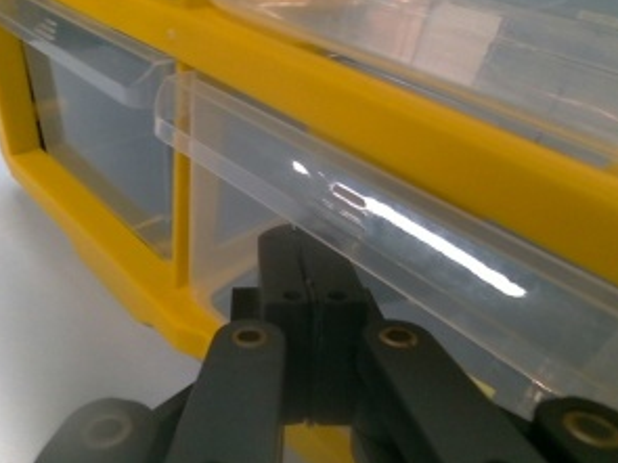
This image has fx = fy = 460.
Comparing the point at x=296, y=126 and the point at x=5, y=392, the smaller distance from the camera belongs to the point at x=296, y=126.
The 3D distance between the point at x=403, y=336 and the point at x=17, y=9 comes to 171 mm.
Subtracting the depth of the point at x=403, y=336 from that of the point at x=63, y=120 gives 108 mm.
